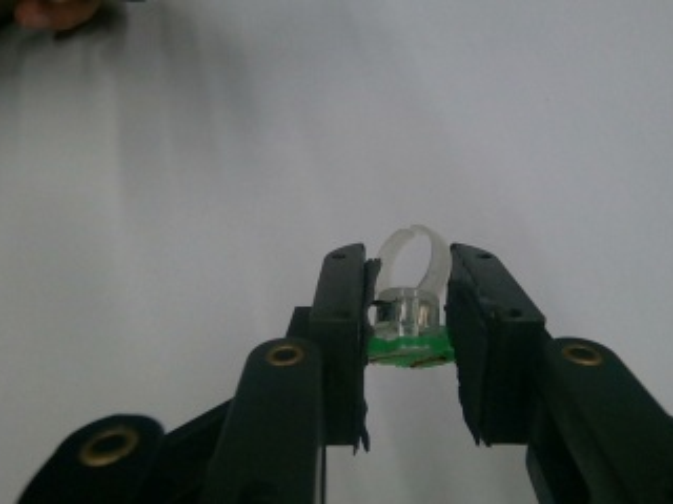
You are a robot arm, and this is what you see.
The distance from the camera to the spot at (x=139, y=43) is 22.7 centimeters.
Of the spot at (x=232, y=379) and the spot at (x=337, y=364), the camera is closer to the spot at (x=337, y=364).
In this image, the depth of the white looped strap near (x=406, y=316) is roughly 8.1 centimeters.
Relative to the camera, the spot at (x=175, y=414) sits at a depth of 14.9 centimeters.
The depth of the spot at (x=671, y=177) is 20.2 centimeters.
